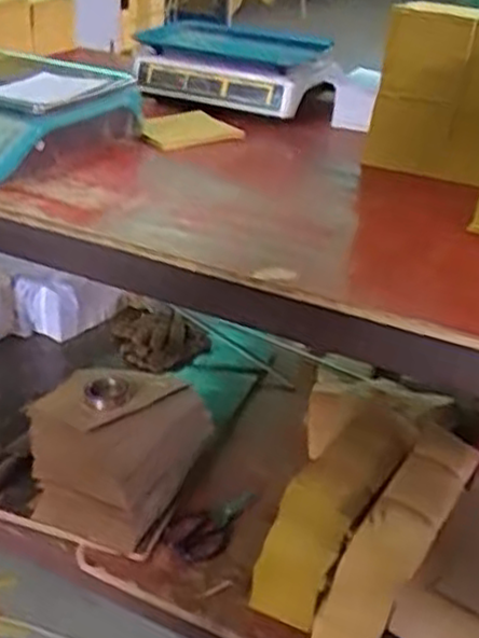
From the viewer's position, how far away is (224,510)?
1.23m

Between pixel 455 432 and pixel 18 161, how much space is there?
2.386 feet

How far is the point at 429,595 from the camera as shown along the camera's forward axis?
0.89 meters

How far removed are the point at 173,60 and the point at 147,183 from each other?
353 mm

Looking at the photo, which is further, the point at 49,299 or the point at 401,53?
the point at 49,299

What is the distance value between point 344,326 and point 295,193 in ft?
1.01

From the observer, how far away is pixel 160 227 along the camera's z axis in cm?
89.7

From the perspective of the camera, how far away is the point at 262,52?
137.2cm

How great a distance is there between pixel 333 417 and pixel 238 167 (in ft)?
1.46

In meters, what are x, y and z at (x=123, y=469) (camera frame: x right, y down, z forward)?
(-0.173, 0.225, 1.142)

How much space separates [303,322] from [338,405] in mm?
511

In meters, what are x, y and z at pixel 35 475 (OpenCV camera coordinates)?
(-0.309, 0.237, 1.147)

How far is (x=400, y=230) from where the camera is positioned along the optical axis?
3.033 ft

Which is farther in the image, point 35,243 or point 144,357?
point 144,357

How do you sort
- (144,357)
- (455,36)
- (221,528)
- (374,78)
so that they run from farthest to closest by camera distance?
(144,357), (374,78), (221,528), (455,36)

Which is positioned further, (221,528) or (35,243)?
(221,528)

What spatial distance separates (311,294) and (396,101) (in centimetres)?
47.5

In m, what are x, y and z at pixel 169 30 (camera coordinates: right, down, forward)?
(-0.126, -0.521, 1.373)

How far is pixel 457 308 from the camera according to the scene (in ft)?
2.55

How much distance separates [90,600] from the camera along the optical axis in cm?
140.8

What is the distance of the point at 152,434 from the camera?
1214 mm

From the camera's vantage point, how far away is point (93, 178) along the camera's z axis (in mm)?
997

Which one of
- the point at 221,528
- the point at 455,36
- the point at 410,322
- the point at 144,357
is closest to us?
the point at 410,322
